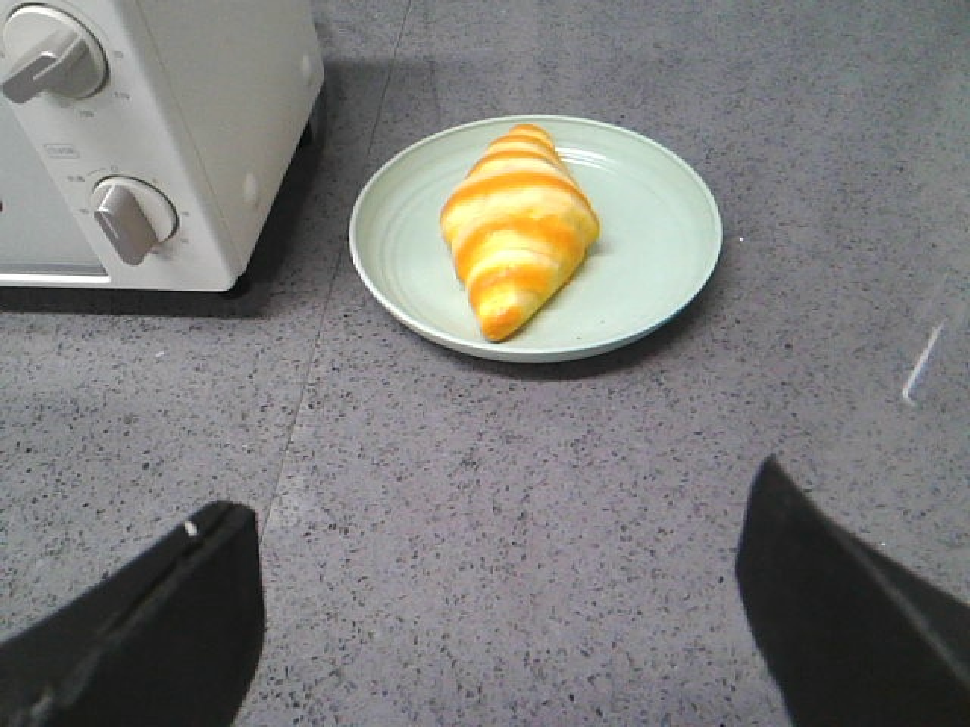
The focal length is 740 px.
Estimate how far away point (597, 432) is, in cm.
33.9
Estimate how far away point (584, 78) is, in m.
0.550
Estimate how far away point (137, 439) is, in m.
0.348
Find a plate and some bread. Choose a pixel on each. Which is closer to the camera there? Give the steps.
Plate: at (667, 229), depth ~ 41.5 cm
Bread: at (517, 229), depth ~ 36.9 cm
Depths: 36.9 < 41.5
Answer: bread
